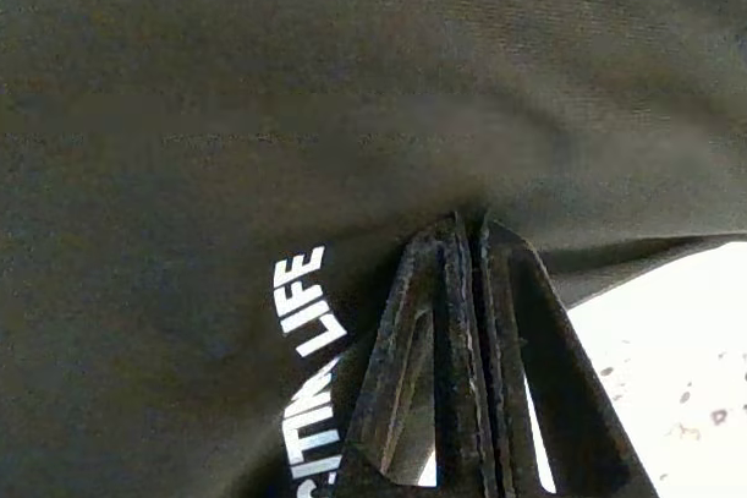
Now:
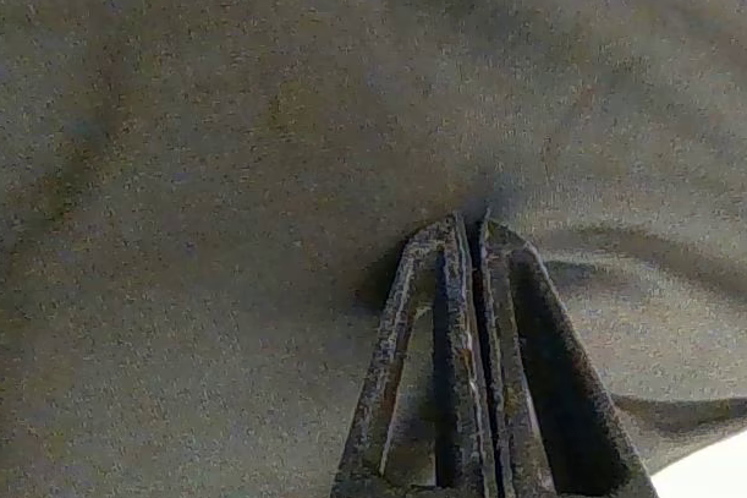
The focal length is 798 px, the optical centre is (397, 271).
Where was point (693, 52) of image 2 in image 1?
out of view
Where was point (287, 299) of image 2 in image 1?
out of view
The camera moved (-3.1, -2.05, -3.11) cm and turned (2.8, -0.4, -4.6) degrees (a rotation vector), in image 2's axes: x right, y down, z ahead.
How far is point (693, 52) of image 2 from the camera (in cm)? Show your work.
Match in image 1: out of view, so can't triangulate
Estimated depth: about 12.5 cm
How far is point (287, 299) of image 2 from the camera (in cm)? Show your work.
Match in image 1: out of view, so can't triangulate
Estimated depth: about 11.0 cm
